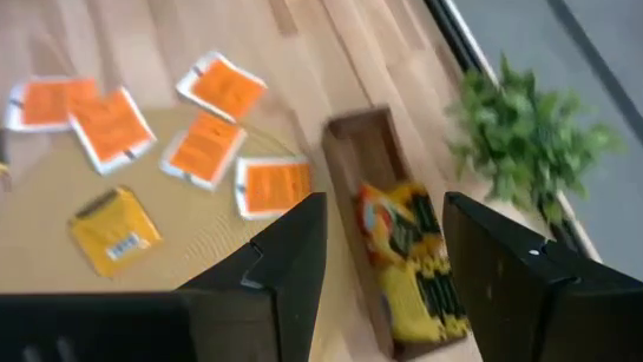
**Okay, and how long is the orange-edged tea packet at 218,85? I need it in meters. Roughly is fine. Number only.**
0.09

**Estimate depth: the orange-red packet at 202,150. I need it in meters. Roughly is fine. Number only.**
0.43

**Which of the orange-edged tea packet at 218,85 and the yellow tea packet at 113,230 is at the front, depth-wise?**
yellow tea packet

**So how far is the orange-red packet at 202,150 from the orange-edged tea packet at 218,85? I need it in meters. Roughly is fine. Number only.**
0.08

